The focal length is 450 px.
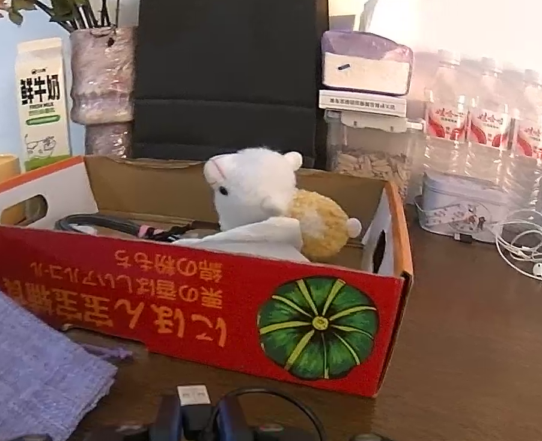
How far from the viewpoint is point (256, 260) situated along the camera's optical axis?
0.686 feet

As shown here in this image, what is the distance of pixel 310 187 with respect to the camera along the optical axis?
427 millimetres

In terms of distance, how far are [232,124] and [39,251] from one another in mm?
378

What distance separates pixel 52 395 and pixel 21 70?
1.812ft

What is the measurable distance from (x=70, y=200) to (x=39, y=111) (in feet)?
0.78

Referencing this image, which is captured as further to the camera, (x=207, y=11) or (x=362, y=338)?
(x=207, y=11)

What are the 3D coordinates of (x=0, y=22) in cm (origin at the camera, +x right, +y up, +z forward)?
(-53.9, 45.1, 75.6)

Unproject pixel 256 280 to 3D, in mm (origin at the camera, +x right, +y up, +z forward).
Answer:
(-7, -29, 212)

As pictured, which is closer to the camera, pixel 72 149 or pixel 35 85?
pixel 35 85

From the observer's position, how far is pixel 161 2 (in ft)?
1.83

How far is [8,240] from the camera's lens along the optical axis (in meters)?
0.24

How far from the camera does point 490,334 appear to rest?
297mm

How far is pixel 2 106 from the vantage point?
81.1cm

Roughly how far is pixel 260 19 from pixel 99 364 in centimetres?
46.5

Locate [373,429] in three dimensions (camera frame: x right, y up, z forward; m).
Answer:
(0.054, -0.100, 0.201)

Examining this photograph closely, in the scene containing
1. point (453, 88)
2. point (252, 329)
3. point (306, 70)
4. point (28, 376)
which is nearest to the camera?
point (28, 376)

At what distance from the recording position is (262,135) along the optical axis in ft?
1.86

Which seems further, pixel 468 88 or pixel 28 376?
pixel 468 88

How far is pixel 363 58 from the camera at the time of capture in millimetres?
489

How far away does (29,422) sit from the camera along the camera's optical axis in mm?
162

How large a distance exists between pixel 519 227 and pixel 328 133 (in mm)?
277

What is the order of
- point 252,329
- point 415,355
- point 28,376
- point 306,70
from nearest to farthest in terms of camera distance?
point 28,376
point 252,329
point 415,355
point 306,70

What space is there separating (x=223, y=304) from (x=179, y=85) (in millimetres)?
440
